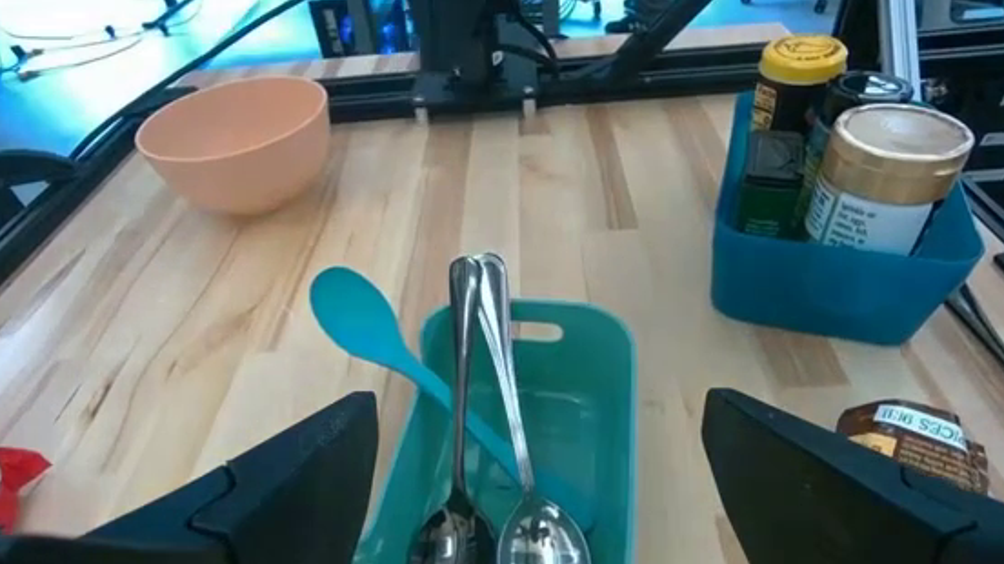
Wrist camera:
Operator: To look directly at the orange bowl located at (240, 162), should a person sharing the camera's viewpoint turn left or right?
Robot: left
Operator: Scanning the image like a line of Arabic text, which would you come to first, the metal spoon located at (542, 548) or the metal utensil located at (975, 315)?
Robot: the metal utensil
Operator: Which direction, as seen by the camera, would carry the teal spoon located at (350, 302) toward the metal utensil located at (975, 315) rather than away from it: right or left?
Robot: right
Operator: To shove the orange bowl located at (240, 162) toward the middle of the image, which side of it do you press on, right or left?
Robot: left
